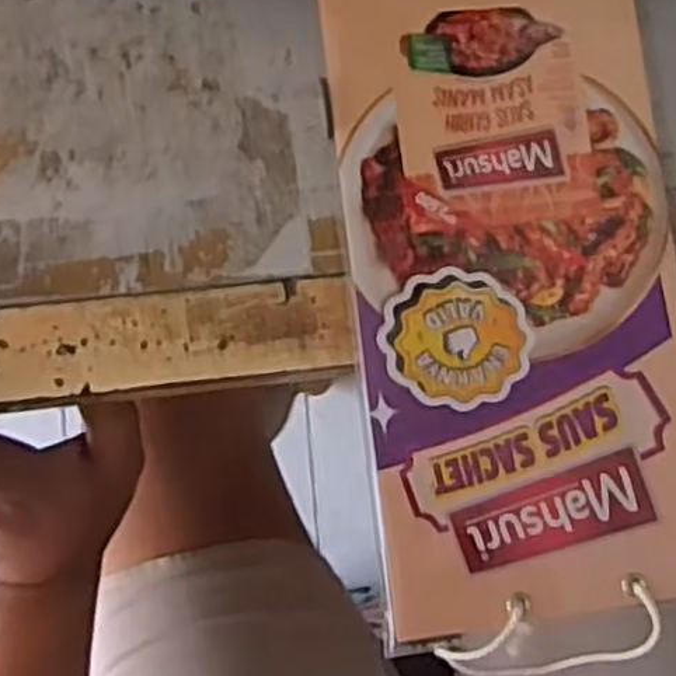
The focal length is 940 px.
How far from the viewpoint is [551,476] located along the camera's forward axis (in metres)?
0.345

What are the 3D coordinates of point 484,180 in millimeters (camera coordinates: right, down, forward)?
(57, -61, 364)

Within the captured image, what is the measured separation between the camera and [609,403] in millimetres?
348

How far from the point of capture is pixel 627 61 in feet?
1.213

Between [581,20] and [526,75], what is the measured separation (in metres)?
0.033

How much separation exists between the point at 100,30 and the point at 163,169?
0.060 metres

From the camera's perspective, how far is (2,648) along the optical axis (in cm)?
47.1

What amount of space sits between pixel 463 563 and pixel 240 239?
14.7 centimetres

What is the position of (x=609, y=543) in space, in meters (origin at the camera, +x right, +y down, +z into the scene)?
(0.102, 0.077, 0.341)

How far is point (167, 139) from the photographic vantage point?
1.214ft

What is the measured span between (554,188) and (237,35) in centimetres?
13.6

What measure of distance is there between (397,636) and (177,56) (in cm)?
23.2

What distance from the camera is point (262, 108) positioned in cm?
37.2

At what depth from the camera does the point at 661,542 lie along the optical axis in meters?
0.339

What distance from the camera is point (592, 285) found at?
0.356 meters

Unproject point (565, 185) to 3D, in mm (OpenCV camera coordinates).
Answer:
(90, -60, 363)

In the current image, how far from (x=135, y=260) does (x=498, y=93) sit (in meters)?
0.153

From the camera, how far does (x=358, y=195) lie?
363mm
